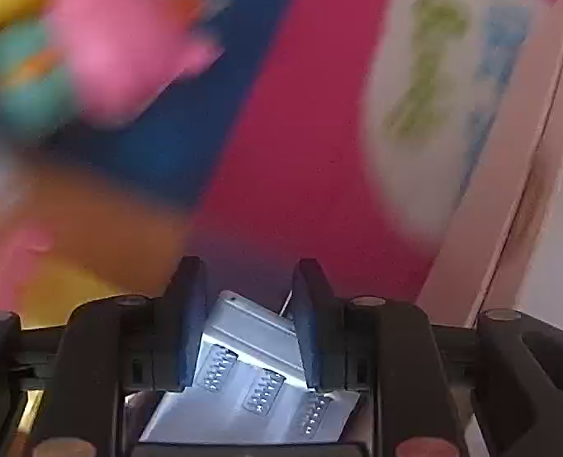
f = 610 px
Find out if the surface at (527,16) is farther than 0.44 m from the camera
Nope
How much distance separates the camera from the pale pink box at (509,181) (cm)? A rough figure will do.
About 17 cm.
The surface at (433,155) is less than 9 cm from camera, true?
Nope
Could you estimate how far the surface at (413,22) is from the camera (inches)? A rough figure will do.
I'd estimate 9 in.
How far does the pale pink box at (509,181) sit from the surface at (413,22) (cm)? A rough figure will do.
Roughly 9 cm in a straight line.
